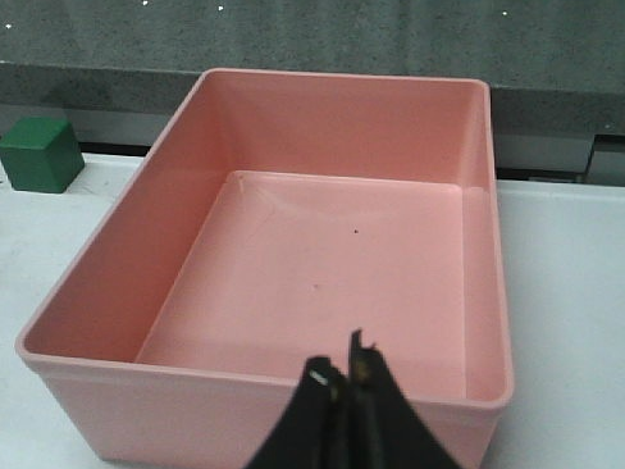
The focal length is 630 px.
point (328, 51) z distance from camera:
59cm
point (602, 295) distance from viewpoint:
46cm
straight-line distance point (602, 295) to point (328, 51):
32cm
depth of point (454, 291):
47cm
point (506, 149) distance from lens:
58cm
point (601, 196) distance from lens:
55cm
